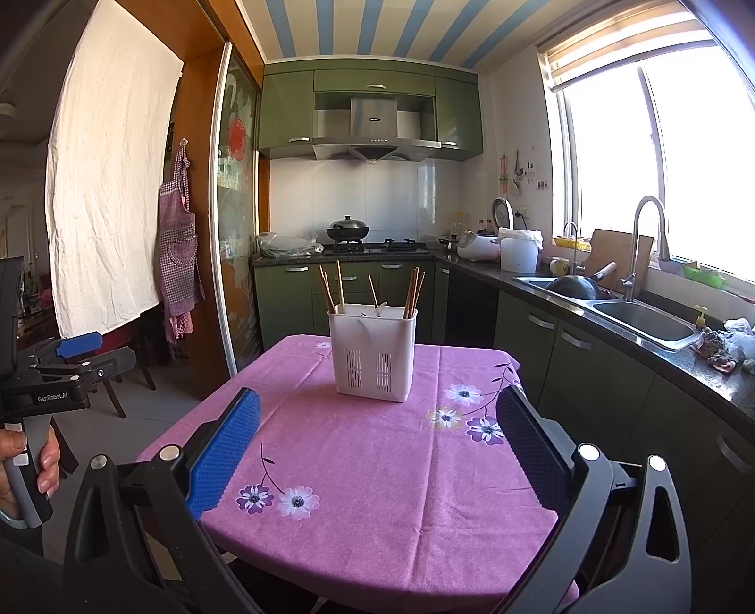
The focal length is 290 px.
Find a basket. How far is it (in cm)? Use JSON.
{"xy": [373, 350], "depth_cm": 47.9}
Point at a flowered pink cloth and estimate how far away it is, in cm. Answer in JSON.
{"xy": [381, 506], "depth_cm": 28.8}
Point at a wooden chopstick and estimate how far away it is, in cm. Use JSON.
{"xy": [329, 299], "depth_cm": 47.9}
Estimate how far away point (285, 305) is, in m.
2.013
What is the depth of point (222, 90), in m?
1.031
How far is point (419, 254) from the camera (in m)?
2.053
